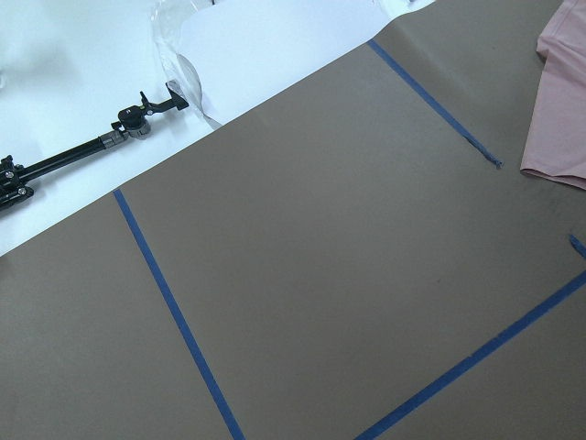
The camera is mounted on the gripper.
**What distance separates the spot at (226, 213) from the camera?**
It's about 51.9 cm away.

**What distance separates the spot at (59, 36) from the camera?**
It's about 75.8 cm away.

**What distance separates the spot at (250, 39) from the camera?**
It's about 75.4 cm away.

